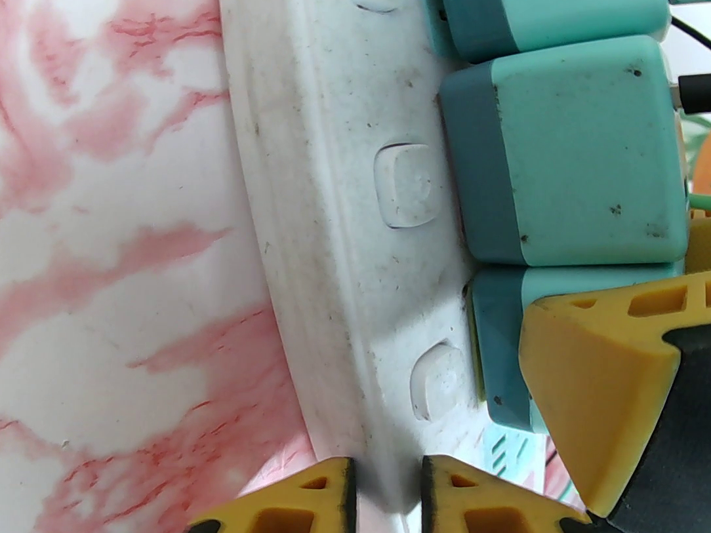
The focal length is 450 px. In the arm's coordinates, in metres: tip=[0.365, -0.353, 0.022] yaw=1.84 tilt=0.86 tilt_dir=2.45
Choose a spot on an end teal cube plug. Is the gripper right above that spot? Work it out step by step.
End teal cube plug: at (496, 343)
Where the gripper would land: (362, 459)
Offset right in the picture ≈ 0.021 m
Offset up in the picture ≈ 0.026 m
Picture right, in the arm's axes = (cos(yaw), sin(yaw)) = (cos(1.84), sin(1.84)) = (-0.266, 0.964)
Picture up, in the arm's axes = (-sin(yaw), cos(yaw)) = (-0.964, -0.266)
Move = offset right * picture right + offset up * picture up = 0.021 * (-0.266, 0.964) + 0.026 * (-0.964, -0.266) = (-0.031, 0.013) m
Target = tip + move = (0.365, -0.353) + (-0.031, 0.013) = (0.334, -0.340) m
Distance to move = sqrt((-0.031)^2 + 0.013^2) = 0.034 m
Lined up (within 0.02 m)? 0.034 >= 0.02, so no
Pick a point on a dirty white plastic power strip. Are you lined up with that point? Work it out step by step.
Dirty white plastic power strip: at (326, 179)
Where the gripper would land: (362, 459)
Offset right in the picture ≈ -0.018 m
Offset up in the picture ≈ 0.058 m
Picture right, in the arm's axes = (cos(yaw), sin(yaw)) = (cos(1.84), sin(1.84)) = (-0.266, 0.964)
Picture up, in the arm's axes = (-sin(yaw), cos(yaw)) = (-0.964, -0.266)
Move = offset right * picture right + offset up * picture up = -0.018 * (-0.266, 0.964) + 0.058 * (-0.964, -0.266) = (-0.051, -0.033) m
Target = tip + move = (0.365, -0.353) + (-0.051, -0.033) = (0.314, -0.386) m
Distance to move = sqrt((-0.051)^2 + (-0.033)^2) = 0.061 m
Lined up (within 0.02 m)? 0.061 >= 0.02, so no
